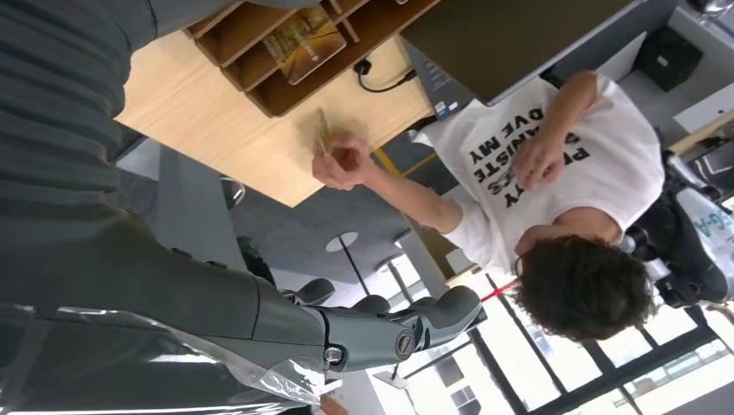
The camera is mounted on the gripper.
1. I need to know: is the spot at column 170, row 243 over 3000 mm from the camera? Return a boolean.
false
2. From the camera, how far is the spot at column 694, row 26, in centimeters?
Somewhere near 222.0 cm.
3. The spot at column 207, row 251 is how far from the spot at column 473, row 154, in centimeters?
I get 85.9 cm.
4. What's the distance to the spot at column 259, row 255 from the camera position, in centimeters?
251.7 cm, roughly.
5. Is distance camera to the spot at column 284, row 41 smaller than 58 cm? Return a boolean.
true
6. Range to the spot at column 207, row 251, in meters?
It's about 1.182 m away.
